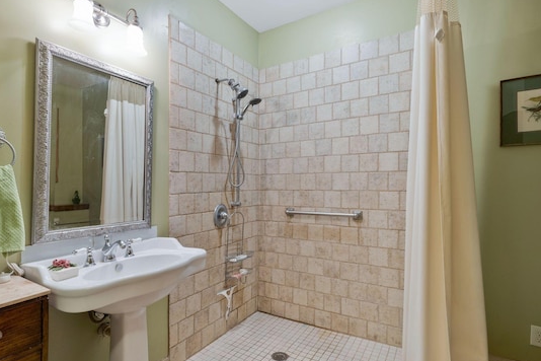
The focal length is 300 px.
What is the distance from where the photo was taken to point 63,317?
4.57 feet

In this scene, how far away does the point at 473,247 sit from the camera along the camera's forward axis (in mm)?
1582

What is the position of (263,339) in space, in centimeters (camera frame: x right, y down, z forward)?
(-5, 126, 233)

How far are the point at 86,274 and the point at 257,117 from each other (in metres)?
1.94

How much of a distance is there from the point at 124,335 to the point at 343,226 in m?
1.68

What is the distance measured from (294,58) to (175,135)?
4.38 ft

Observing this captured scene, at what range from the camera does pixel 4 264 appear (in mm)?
1229

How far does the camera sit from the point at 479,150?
6.47 feet

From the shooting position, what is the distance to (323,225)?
2502 mm

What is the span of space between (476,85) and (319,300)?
196 centimetres

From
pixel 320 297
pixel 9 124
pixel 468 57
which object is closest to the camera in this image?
pixel 9 124

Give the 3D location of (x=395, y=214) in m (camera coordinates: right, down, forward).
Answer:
(0.93, 0.25, 2.22)

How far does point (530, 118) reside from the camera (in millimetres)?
1838

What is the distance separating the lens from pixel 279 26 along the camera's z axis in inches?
109

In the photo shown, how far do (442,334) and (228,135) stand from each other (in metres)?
1.92

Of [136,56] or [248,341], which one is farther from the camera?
[248,341]

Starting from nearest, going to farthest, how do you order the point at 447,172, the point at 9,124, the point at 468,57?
the point at 9,124 → the point at 447,172 → the point at 468,57

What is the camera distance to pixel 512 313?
1.88m

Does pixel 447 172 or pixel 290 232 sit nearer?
pixel 447 172

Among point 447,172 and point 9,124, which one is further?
point 447,172

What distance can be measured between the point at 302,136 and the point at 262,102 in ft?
1.76

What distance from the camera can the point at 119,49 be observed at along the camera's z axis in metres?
1.68

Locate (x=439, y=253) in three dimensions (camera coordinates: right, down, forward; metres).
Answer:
(0.87, 0.38, 1.55)
